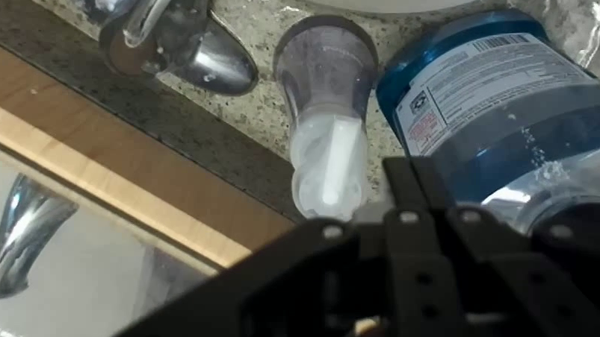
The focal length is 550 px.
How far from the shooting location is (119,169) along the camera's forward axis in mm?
316

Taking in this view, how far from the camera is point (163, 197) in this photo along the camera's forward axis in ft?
1.056

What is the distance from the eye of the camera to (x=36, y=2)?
39.9 cm

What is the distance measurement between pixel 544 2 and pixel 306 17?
17.6cm

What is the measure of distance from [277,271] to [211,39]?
322mm

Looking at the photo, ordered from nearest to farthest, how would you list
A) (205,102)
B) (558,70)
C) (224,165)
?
(558,70), (224,165), (205,102)

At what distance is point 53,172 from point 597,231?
26.8cm

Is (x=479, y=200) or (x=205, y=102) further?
(x=205, y=102)

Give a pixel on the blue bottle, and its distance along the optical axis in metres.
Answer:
[495, 108], 0.264 metres

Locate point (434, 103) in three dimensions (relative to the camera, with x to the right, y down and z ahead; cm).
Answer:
(7.9, -3.9, 31.9)

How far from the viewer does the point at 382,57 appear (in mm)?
416

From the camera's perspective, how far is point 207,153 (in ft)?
1.280

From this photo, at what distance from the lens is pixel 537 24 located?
359 mm

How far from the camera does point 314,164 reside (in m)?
0.258

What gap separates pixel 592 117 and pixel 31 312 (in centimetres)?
56.9

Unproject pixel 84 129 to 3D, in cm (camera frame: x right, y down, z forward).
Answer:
(-12.7, -2.3, 32.3)

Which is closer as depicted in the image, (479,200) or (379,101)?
(479,200)

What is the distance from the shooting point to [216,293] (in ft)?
0.334
